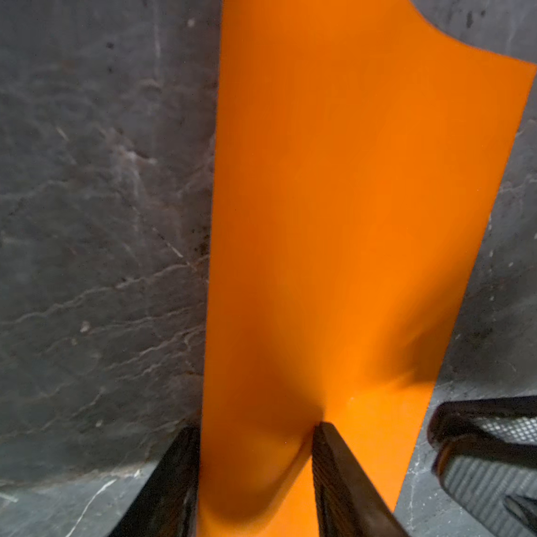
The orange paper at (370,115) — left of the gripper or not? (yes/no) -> No.
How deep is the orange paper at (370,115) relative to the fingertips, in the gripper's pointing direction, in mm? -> ~21 mm.
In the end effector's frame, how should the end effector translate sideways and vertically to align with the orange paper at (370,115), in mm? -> 29 mm right / 84 mm up.
